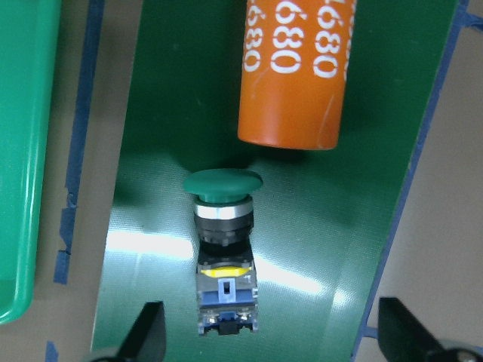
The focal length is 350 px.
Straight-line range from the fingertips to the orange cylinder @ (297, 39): 11 cm.
